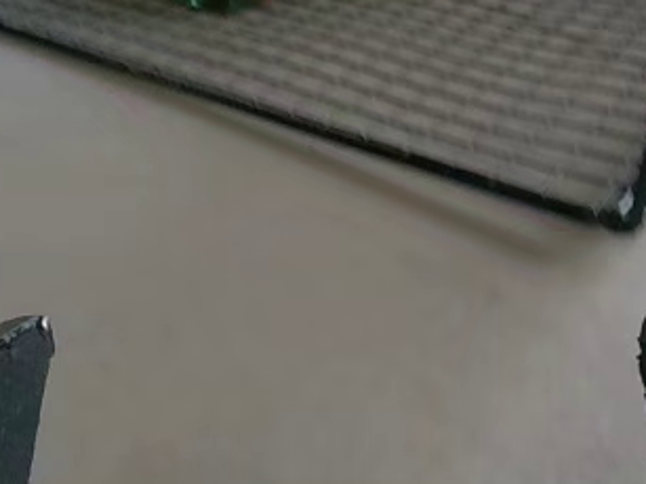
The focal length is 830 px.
Which has the lower depth value, the spot at (99, 47) or the spot at (482, 413)? the spot at (482, 413)
How far is the spot at (501, 424) from where the picture was taken? 163 millimeters
From where this photo was taken, how far away is the spot at (198, 148)? 245 millimeters
Check which of the spot at (53, 150) and the spot at (5, 419) is farther from the camera. the spot at (53, 150)
how far between the spot at (5, 419) and the spot at (160, 169) 157 millimeters
